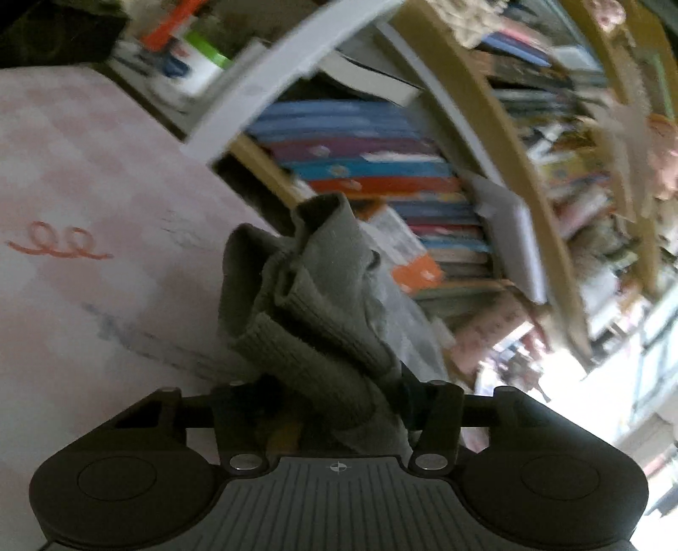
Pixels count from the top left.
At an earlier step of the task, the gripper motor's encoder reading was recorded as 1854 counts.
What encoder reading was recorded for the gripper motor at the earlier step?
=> The recorded encoder reading was 1854 counts.
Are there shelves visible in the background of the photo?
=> Yes, there are.
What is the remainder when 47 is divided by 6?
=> The remainder is 5.
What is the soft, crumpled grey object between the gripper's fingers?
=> A piece of grey fabric.
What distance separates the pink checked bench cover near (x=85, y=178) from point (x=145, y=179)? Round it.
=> 6 cm
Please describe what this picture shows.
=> A black gripper is positioned at a bunched grey cloth above a pale pink checked surface, with cluttered shelves appearing tilted in the background.
